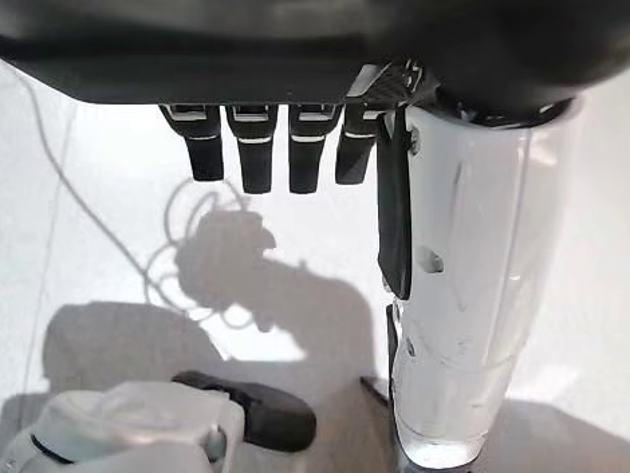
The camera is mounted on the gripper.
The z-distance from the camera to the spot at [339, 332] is 55.4 cm.
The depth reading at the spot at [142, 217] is 52.7 cm.
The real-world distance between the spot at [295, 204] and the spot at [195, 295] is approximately 17.2 cm.
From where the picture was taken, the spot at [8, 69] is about 52.1 cm away.
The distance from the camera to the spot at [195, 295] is 52.5 cm.
